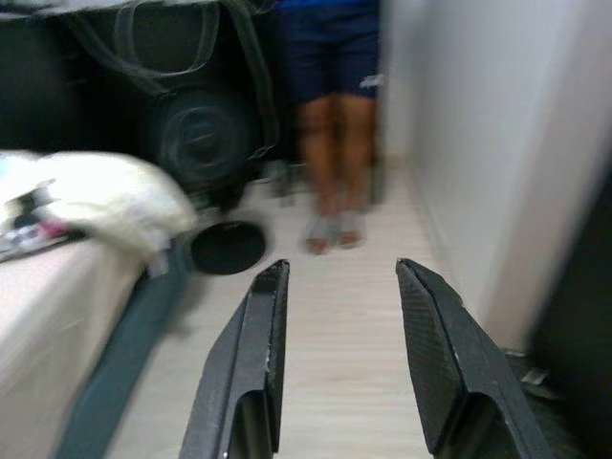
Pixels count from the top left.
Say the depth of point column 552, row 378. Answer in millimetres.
approximately 878 millimetres
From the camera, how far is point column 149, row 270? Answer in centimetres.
approximately 105.9 centimetres
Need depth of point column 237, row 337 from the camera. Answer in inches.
approximately 3.1 inches
